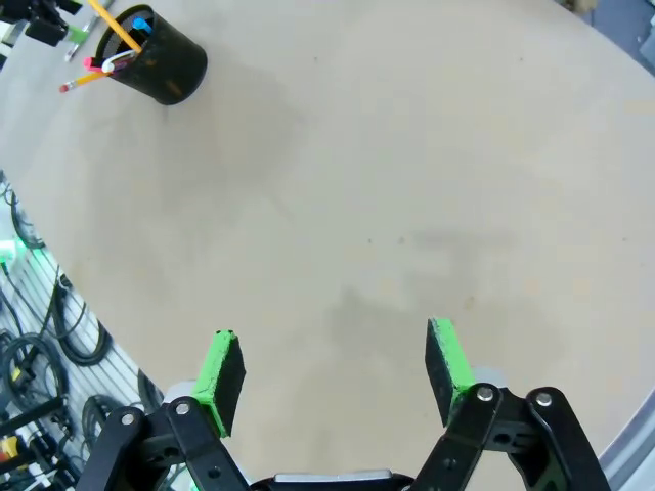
How far apart are the pen holder at x=159, y=56 and the surface at x=585, y=158 in real space, point to point in cm? 40.8 cm
Tell me the distance between the camera and the surface at x=585, y=158. (Unit: cm) 27.2 cm
what depth is the surface at x=237, y=310 at
(Unit: cm) 35.2 cm
What is the distance between the camera and the pen holder at x=159, y=56 in cm? 29.2 cm
Need the closer of the surface at x=607, y=455 and the surface at x=578, y=445 to the camera. The surface at x=578, y=445
How far is the surface at x=622, y=318 located from the surface at x=578, y=445 in cm? 28.9 cm
For the log: distance between the surface at x=550, y=19 and the surface at x=237, y=310 in cm? 43.5 cm
Could you estimate how far the surface at x=622, y=318 is from the camera in cm? 26.3 cm
